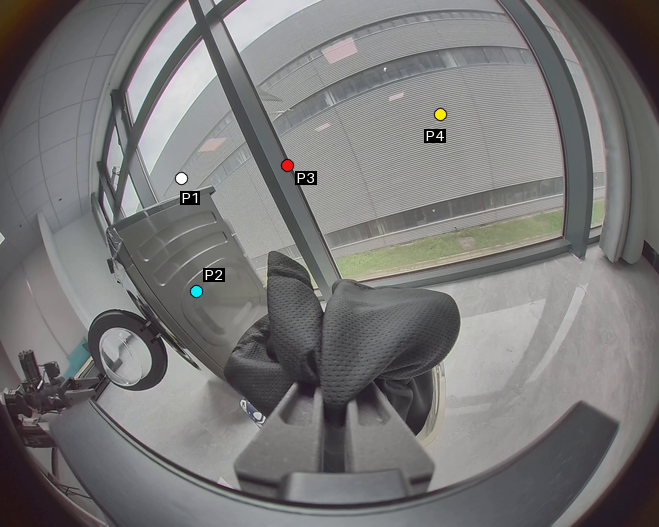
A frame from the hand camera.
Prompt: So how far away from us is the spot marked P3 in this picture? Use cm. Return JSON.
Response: {"estimate_cm": 81.9}

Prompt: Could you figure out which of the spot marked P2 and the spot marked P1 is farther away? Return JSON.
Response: {"estimate": "spot marked P1"}

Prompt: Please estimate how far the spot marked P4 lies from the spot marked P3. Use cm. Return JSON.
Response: {"estimate_cm": 74.8}

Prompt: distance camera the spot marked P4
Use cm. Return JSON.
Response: {"estimate_cm": 53.4}

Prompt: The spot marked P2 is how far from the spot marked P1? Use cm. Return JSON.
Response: {"estimate_cm": 116.4}

